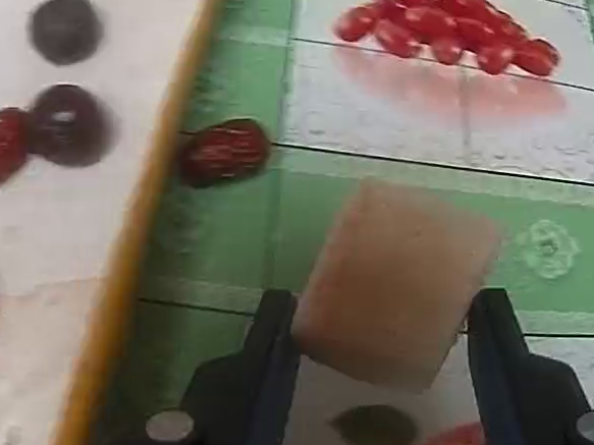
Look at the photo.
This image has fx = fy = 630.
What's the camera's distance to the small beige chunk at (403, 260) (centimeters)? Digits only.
10.4
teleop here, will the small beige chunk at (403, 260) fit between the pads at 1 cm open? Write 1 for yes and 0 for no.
0
